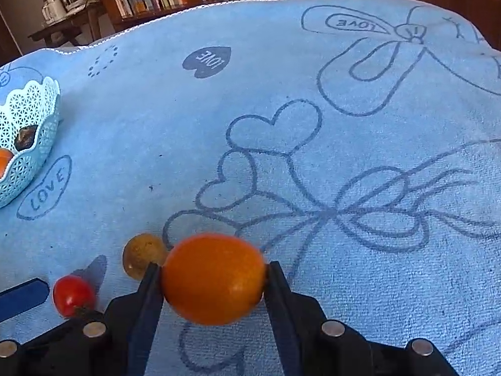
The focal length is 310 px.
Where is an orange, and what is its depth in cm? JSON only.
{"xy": [212, 276], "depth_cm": 10.5}
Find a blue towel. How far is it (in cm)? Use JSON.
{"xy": [419, 184], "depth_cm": 16.3}
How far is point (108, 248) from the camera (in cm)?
20.2
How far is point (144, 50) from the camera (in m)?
0.42
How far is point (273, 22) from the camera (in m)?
0.37
